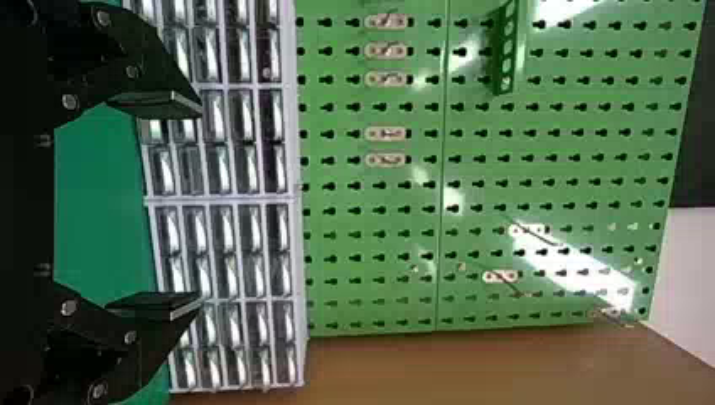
The surface at column 612, row 311 — depth?
=> 914 millimetres.
Say the depth of the surface at column 560, row 340.
=> 889 millimetres.
How far off is the surface at column 612, row 311 from the surface at column 560, row 340?
=> 162 millimetres.
What distance separates the surface at column 419, row 48 from the camera?
=> 747 millimetres.
